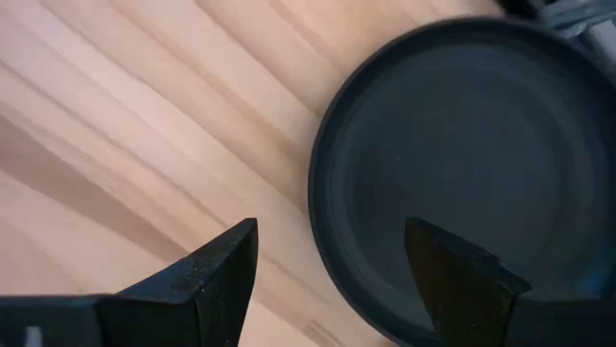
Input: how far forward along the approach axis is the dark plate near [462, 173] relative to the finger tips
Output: 9.8 cm
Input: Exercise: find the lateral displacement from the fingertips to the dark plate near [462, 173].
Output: Right 9.4 cm
